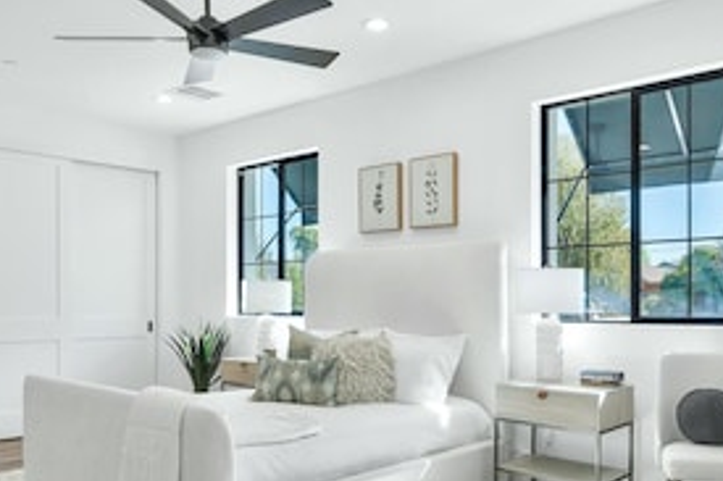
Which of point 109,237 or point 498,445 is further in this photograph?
point 109,237

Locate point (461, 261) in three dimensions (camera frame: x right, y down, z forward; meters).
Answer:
(0.63, 0.15, 4.49)

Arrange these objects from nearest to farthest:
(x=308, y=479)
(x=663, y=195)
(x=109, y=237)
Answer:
(x=308, y=479) < (x=663, y=195) < (x=109, y=237)

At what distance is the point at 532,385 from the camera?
12.7 ft

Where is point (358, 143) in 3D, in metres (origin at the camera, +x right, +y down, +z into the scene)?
(-0.01, -0.69, 5.41)

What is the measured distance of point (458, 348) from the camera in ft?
14.1

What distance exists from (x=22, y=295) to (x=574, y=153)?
444 centimetres

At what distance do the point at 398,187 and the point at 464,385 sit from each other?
58.1 inches

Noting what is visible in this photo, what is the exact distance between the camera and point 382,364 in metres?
4.02

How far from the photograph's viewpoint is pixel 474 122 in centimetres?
473

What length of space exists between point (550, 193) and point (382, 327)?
1378 millimetres

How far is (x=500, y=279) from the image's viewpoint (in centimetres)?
432

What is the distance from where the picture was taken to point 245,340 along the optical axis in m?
6.19

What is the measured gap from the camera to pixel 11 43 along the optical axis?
4555mm

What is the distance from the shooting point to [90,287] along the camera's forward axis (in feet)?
21.0

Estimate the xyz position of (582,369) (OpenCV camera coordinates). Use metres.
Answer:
(1.28, 0.75, 4.09)

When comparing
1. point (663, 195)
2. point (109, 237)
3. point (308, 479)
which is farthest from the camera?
point (109, 237)

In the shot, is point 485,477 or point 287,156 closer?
point 485,477

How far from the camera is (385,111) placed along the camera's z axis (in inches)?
207

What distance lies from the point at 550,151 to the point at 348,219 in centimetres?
163

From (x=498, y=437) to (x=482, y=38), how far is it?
238 centimetres

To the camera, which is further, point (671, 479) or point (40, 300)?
point (40, 300)

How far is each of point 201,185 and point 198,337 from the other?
1.40 m
